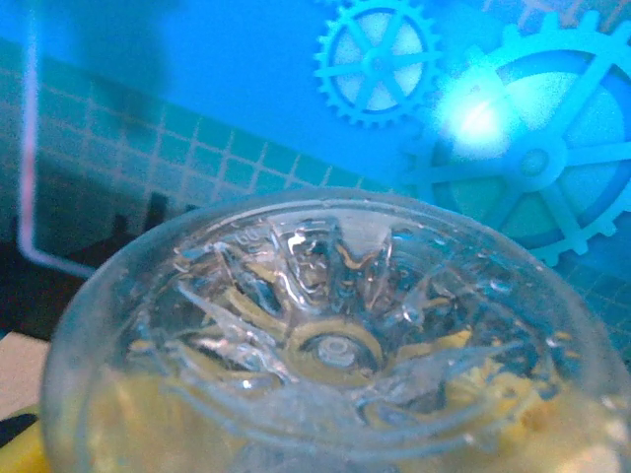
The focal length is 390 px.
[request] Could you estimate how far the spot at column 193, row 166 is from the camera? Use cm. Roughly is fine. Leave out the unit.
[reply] 43
